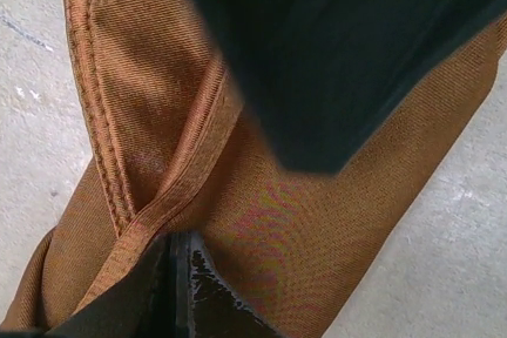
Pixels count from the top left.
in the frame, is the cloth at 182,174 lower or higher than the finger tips higher
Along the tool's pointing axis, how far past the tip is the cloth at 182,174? 0.7cm
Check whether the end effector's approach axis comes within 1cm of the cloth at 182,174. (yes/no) no
